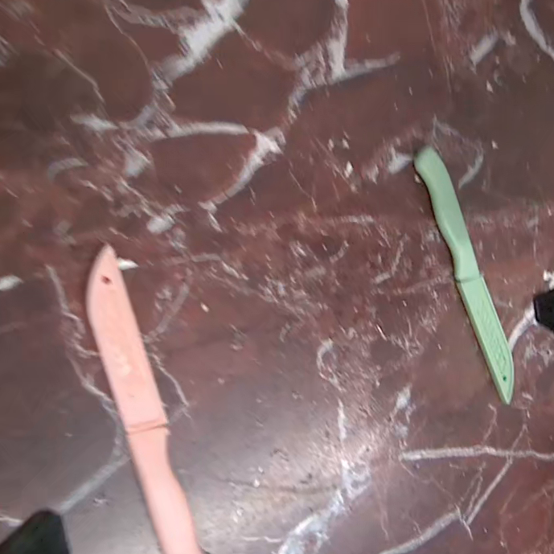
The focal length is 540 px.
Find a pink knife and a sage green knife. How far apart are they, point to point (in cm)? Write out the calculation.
Pink knife: pixel (118, 338), depth ≈ 26.2 cm
Sage green knife: pixel (429, 164), depth ≈ 35.2 cm
Offset across the image ≈ 19.0 cm
Depth offset = 35.2 − 26.2 = 9.0 cm
Total distance = √(offset across the image² + depth offset²) = √(19.0² + 9.0²) = 21.0 cm
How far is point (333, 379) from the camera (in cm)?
31.9
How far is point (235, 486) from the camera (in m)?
0.288
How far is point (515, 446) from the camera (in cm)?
37.9
